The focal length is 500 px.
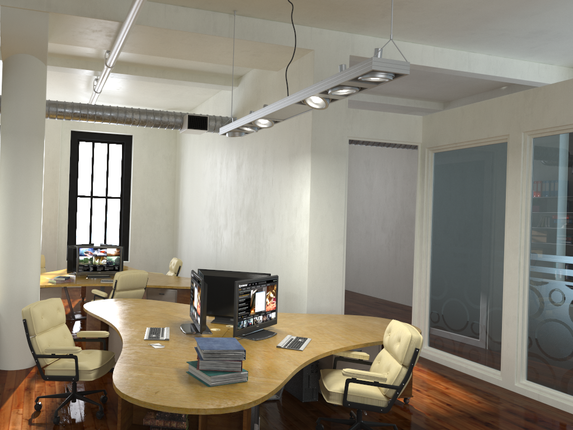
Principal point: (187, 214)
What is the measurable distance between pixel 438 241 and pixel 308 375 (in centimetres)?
310

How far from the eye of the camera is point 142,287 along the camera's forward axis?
7720 millimetres

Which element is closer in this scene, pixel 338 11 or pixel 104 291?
pixel 338 11

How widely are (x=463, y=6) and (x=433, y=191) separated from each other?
242 centimetres

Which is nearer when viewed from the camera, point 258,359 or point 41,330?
point 258,359

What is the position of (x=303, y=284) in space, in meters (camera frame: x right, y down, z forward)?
(1.56, 0.94, 6.70)

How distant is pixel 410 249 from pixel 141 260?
21.4 feet

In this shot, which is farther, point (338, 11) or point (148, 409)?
point (338, 11)

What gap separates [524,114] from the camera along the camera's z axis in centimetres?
561

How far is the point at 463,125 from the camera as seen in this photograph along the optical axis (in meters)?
6.43

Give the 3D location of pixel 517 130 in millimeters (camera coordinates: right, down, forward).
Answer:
(3782, -965, 5688)

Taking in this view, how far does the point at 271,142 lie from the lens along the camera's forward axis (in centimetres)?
775

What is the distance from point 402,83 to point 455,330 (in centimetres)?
472

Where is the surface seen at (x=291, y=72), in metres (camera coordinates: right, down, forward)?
(1.51, -2.06, 7.19)

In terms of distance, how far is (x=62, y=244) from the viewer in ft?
40.7

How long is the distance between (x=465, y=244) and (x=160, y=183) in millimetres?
8054

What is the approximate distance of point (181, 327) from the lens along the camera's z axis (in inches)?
196

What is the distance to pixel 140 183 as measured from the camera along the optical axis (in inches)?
510

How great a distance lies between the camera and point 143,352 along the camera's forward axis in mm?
4066

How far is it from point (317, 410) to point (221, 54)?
4698mm

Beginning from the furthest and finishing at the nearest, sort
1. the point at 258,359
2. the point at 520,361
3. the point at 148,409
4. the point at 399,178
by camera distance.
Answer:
the point at 399,178, the point at 520,361, the point at 258,359, the point at 148,409

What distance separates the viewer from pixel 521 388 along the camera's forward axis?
5.54m

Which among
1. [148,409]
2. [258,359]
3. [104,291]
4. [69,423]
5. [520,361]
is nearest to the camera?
[148,409]
